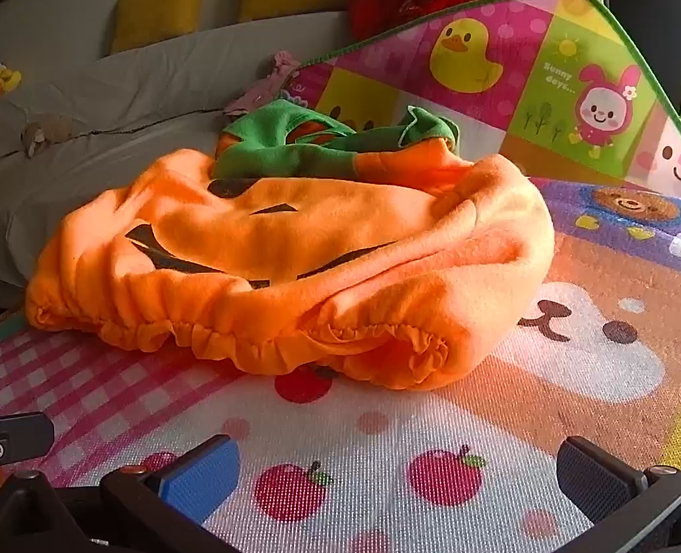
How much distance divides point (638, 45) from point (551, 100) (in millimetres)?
616

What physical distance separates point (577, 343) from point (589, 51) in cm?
54.5

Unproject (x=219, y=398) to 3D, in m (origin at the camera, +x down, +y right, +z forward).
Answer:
(0.061, -0.063, 0.240)

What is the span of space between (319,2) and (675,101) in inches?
42.32

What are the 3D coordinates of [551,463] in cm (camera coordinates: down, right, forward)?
(7.8, 8.8, 18.1)

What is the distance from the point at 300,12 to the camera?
1.37 metres

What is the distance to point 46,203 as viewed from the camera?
1.04m

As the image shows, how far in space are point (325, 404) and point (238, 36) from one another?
144.9 centimetres

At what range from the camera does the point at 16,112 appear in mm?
1691

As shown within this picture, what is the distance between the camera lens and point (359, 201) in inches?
13.66

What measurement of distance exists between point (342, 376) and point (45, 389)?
0.624 feet

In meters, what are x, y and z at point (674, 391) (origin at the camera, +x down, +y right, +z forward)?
(0.056, 0.169, 0.202)

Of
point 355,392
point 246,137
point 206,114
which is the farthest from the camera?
point 206,114

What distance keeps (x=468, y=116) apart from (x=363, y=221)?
45.4 centimetres

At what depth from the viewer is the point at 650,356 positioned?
0.23 m

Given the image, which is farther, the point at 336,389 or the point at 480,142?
the point at 480,142

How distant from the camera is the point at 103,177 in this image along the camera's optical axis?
1.04 m

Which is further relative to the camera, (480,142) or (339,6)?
(339,6)

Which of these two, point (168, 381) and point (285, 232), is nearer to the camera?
point (168, 381)

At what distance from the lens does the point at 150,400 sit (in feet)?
0.80

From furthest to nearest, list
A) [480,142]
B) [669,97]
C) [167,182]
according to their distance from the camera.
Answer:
[669,97], [480,142], [167,182]

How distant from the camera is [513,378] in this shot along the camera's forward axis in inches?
9.04

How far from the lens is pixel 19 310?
361 mm
